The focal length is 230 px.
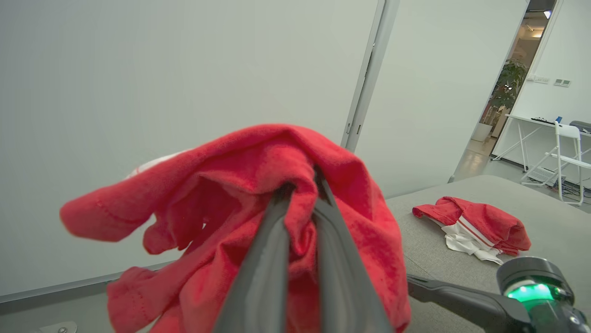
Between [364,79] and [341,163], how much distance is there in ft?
2.378

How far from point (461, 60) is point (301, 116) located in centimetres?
81.5

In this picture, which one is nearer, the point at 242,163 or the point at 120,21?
the point at 242,163

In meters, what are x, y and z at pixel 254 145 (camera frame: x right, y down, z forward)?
(-0.016, -0.005, 0.088)

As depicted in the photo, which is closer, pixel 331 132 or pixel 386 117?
pixel 331 132

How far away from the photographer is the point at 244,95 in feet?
1.768

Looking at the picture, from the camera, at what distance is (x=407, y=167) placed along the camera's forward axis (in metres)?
1.067

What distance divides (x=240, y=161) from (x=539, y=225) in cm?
87.8

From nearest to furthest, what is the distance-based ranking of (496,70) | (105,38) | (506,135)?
(105,38), (496,70), (506,135)

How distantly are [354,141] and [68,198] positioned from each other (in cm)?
78.7

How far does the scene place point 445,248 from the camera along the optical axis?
17.75 inches

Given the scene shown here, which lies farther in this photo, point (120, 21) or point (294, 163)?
point (120, 21)

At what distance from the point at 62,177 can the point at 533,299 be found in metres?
0.672

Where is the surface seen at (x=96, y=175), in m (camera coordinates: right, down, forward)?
(-0.408, 0.036, 0.445)

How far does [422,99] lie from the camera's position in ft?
3.015

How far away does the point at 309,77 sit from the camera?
0.615m

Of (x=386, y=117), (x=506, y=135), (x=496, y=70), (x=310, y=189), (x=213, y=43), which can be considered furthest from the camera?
(x=506, y=135)

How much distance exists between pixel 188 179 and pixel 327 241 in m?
0.059

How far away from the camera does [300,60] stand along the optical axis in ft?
1.905

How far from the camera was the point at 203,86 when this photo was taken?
485mm

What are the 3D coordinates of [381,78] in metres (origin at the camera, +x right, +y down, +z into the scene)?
(0.287, -0.268, 0.758)

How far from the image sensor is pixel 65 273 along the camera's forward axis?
0.480 meters

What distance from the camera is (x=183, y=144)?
511 mm
